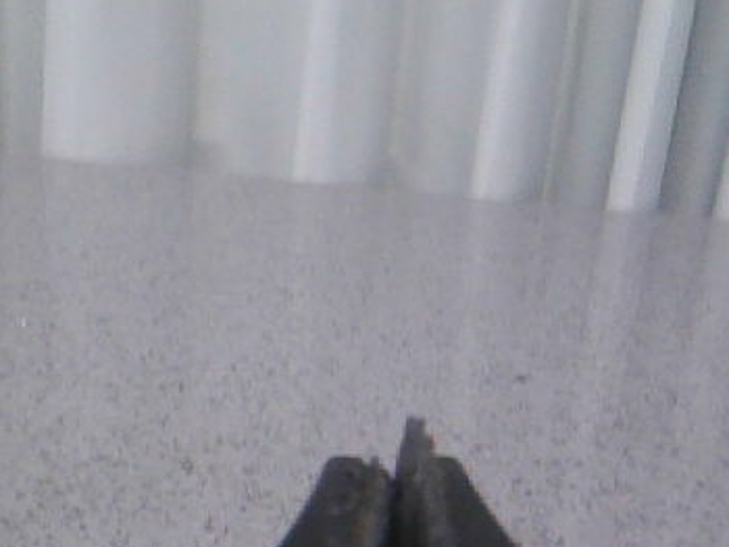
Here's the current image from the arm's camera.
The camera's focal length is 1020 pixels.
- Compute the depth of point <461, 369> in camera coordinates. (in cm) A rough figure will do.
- Roughly 44 centimeters
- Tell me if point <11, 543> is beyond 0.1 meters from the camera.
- Yes
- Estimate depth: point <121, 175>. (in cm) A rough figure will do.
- Roughly 72 centimeters
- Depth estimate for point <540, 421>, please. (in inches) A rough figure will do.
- Roughly 15 inches
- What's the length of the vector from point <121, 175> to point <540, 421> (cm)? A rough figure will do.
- Roughly 42 centimeters
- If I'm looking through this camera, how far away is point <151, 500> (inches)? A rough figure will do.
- Roughly 12 inches
